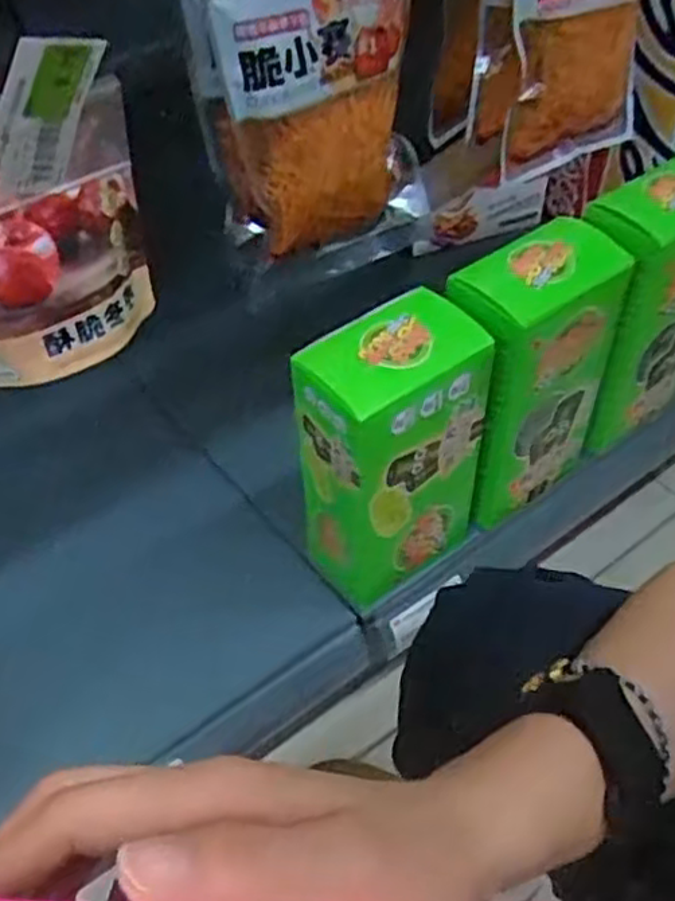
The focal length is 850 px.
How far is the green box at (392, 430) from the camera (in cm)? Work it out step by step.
Opposite edges: (384, 303), (409, 577)
True size ≈ 21.3 cm
Apparent size = √((409 - 384)² + (577 - 303)²) = 275 px
Distance = focal length · true size / apparent size = 850 · 21.3 / 275 = 65.8 cm
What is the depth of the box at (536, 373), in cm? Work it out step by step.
Opposite edges: (577, 219), (477, 528)
True size ≈ 26.6 cm
Apparent size = √((577 - 477)² + (528 - 219)²) = 325 px
Distance = focal length · true size / apparent size = 850 · 26.6 / 325 = 69.6 cm
